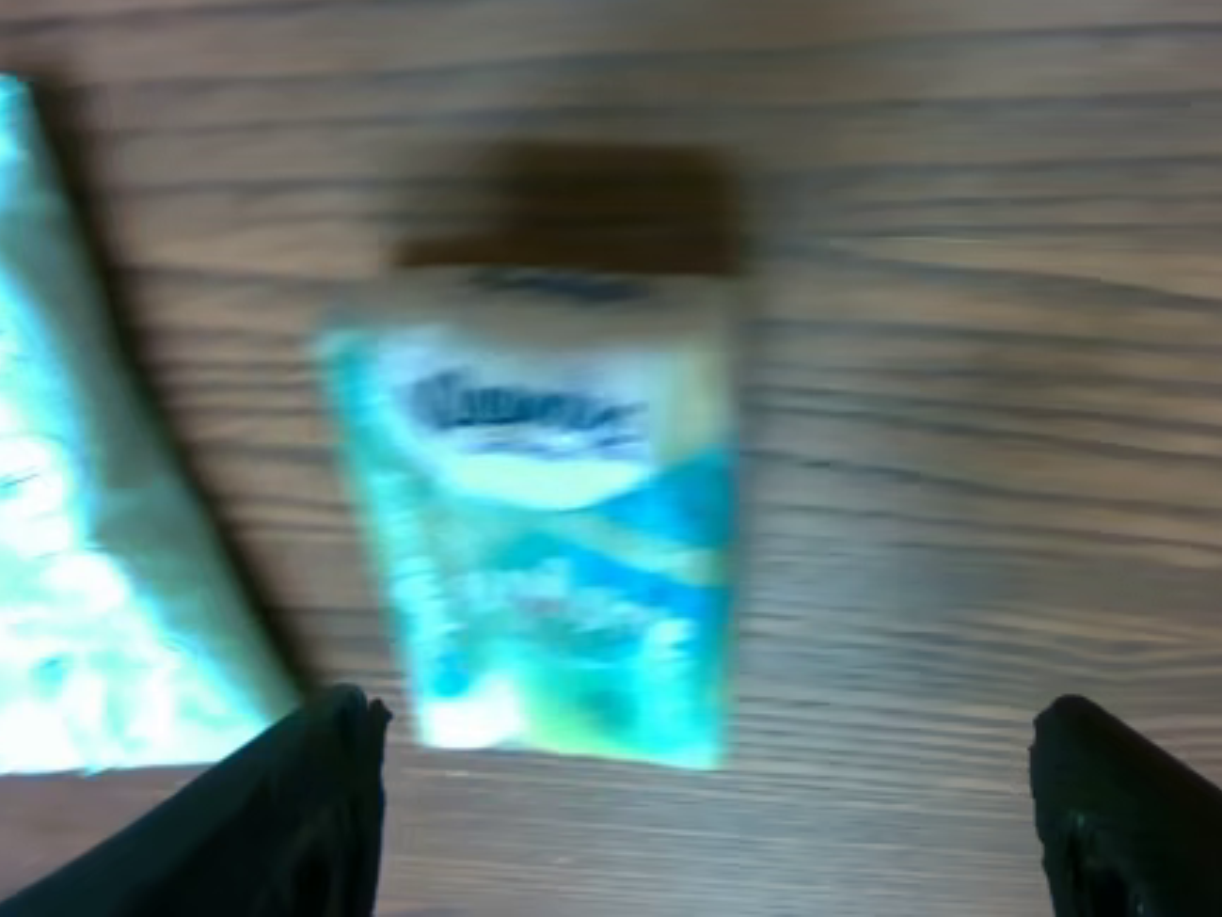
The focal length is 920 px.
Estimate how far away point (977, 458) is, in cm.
14.7
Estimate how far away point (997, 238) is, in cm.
12.9
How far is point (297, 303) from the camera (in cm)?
13.8
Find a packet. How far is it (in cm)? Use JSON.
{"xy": [529, 382], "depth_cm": 11.1}
